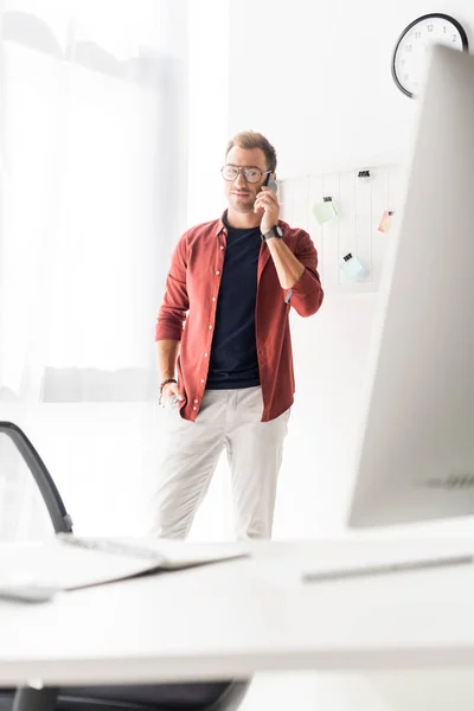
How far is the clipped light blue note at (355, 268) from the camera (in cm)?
279.5
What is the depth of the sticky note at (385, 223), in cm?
276.0
